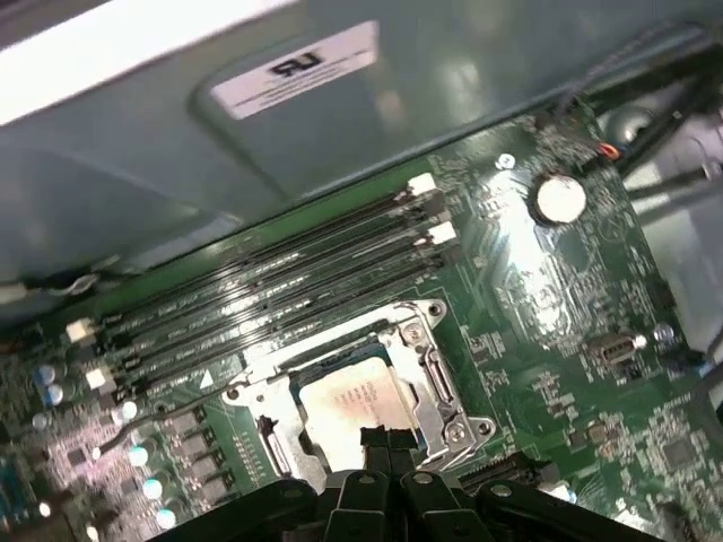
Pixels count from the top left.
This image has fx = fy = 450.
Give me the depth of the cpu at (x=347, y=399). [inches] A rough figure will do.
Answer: about 7 inches
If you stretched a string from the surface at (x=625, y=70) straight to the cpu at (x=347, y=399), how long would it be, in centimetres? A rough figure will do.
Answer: about 19 centimetres
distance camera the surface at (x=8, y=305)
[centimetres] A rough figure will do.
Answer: about 16 centimetres
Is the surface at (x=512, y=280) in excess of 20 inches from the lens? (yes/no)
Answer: no
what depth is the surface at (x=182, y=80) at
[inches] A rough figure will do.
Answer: about 3 inches
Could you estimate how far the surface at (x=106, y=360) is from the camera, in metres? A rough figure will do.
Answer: about 0.18 metres
